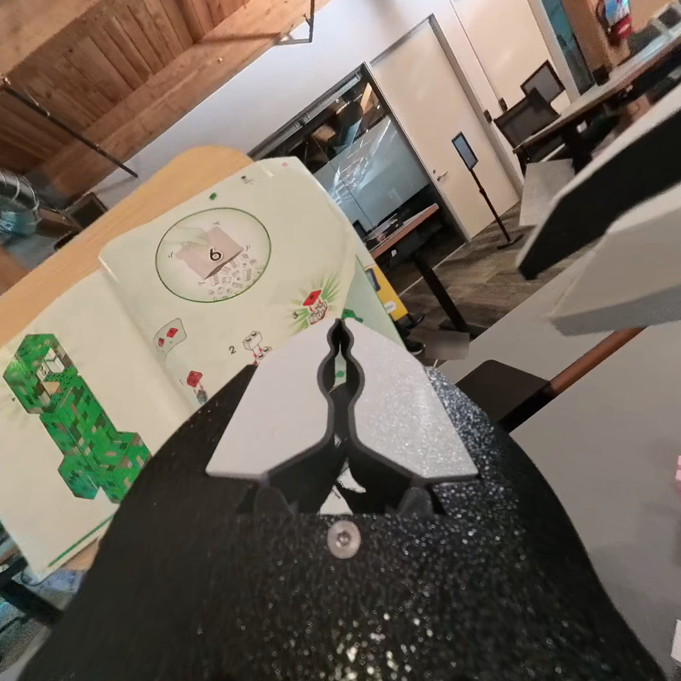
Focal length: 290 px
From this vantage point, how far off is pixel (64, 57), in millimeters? 2286 mm
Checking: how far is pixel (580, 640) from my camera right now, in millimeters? 39 mm
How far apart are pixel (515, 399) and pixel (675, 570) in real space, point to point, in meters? 0.164 m
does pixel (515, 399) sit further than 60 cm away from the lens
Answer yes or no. No
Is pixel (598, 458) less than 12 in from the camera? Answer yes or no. Yes
